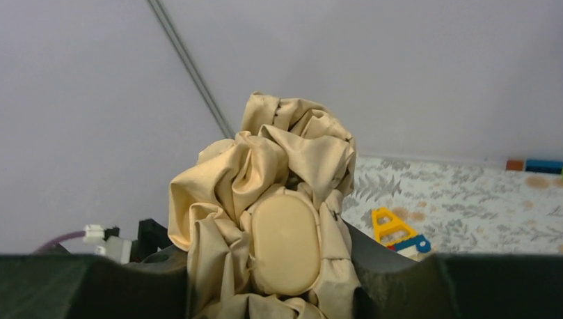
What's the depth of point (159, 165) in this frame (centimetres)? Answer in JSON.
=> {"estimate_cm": 94.5}
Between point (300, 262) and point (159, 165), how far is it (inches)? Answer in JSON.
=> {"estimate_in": 37.4}
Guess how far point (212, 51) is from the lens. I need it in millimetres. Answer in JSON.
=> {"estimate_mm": 914}
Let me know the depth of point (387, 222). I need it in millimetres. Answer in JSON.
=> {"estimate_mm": 694}
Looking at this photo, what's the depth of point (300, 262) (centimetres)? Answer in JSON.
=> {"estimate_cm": 7.7}
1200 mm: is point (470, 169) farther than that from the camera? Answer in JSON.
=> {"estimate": false}
